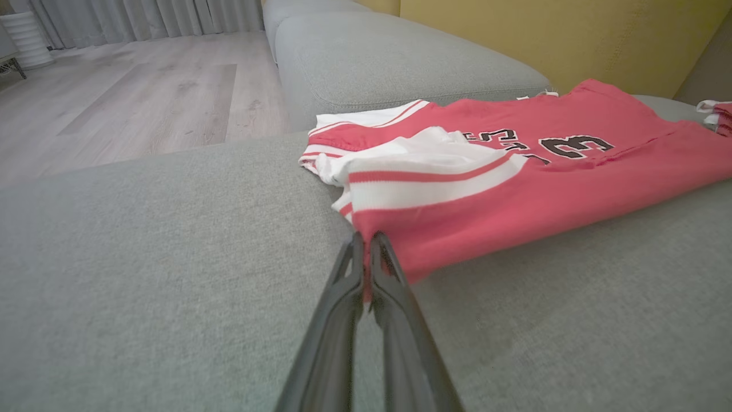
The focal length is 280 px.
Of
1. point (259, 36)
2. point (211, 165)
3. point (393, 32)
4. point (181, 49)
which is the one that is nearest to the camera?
point (211, 165)

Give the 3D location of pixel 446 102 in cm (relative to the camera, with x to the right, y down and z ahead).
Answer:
(15.0, -21.4, 51.5)

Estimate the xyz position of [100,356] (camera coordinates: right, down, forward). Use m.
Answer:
(-0.124, 0.065, 0.124)

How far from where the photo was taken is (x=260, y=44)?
2310 millimetres

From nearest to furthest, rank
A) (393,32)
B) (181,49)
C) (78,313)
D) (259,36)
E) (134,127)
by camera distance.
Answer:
(78,313) < (393,32) < (134,127) < (181,49) < (259,36)

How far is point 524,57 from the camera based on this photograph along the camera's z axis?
71.4 cm

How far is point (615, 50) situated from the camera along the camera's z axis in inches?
21.03

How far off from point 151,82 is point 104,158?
92.7 centimetres

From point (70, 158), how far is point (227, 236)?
1.305 metres

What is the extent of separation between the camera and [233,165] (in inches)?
9.97

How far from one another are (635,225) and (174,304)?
29.5 cm

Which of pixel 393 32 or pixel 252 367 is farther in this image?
pixel 393 32

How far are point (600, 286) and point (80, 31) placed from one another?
3950 mm

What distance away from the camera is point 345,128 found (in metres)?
0.283

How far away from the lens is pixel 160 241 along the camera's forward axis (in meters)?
0.177

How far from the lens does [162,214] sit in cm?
19.8

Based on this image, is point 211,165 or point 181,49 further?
point 181,49

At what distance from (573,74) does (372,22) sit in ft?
2.129

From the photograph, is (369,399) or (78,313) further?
(78,313)

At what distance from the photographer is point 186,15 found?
101.59 inches

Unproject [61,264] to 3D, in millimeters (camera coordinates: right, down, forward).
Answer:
(-190, 29, 165)

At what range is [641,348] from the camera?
0.421 ft

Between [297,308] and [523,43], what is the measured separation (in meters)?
0.876
